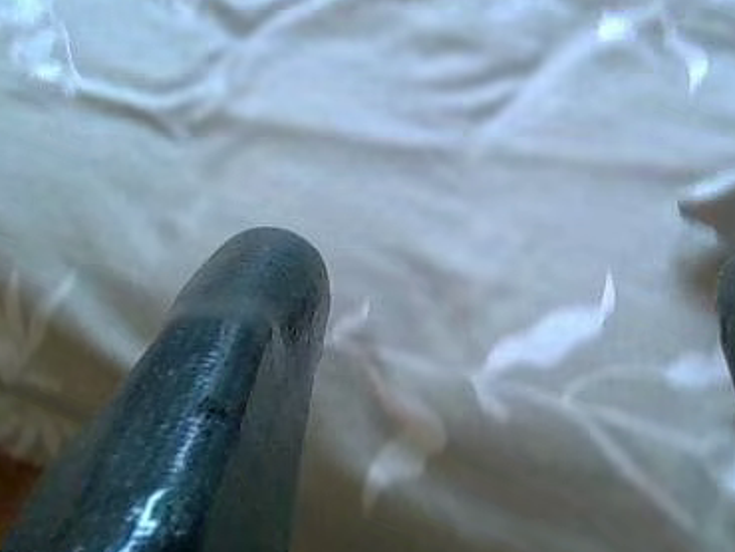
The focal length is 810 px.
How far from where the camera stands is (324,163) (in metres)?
0.392

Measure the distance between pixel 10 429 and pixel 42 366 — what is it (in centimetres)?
12.2

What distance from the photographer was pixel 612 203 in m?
0.359

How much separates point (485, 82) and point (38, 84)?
233 mm

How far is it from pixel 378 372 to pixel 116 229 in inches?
5.72

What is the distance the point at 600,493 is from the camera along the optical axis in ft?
1.031

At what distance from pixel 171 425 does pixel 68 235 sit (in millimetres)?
357

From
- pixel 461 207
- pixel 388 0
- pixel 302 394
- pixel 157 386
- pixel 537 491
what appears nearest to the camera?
pixel 157 386

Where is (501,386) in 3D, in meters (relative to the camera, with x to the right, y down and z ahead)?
(0.056, 0.046, 0.332)

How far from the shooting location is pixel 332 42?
1.390 ft

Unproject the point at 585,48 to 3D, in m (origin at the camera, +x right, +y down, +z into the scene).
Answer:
(0.112, -0.117, 0.400)

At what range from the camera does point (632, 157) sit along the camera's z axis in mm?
368

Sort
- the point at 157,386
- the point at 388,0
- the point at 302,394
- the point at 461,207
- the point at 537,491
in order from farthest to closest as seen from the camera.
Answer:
the point at 388,0, the point at 461,207, the point at 537,491, the point at 302,394, the point at 157,386

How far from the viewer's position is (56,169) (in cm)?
41.1

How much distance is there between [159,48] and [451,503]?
11.00 inches

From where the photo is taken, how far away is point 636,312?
0.335 meters

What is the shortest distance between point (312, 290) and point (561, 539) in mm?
261

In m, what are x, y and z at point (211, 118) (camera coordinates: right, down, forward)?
(-0.078, -0.080, 0.412)

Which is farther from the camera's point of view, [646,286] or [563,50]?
[563,50]

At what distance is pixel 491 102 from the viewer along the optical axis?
39.4 cm

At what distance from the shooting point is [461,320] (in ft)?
1.138

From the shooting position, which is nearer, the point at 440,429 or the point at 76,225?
the point at 440,429
